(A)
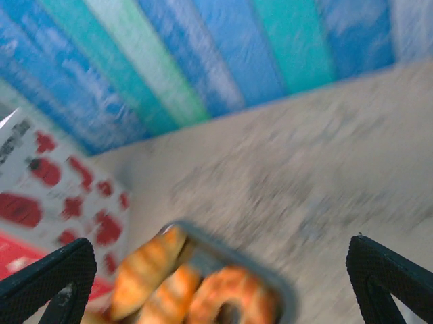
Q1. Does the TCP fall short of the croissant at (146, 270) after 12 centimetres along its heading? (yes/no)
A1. Yes.

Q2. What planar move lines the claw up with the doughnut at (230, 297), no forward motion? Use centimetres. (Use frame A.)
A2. Right: 1.3 centimetres; down: 21.1 centimetres.

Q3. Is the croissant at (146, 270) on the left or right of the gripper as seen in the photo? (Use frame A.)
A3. Left.

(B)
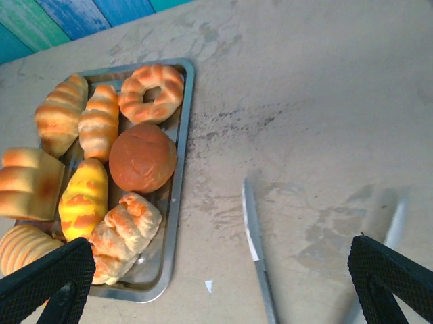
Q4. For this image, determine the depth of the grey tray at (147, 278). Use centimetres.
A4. 32.3 centimetres.

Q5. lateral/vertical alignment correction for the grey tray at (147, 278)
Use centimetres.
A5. Left: 8.8 centimetres; down: 20.5 centimetres.

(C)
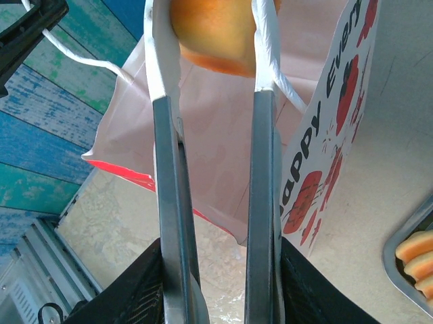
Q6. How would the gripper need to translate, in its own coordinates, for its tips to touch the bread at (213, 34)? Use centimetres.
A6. Left: 0.4 centimetres; up: 6.9 centimetres; forward: 6.2 centimetres.

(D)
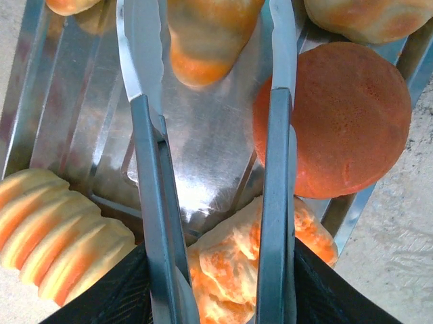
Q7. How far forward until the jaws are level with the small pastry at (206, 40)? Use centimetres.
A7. 9.4 centimetres.

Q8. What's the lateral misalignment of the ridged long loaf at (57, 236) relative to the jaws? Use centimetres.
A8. Left: 9.6 centimetres.

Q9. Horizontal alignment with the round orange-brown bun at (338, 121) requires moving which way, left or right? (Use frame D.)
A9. Right.

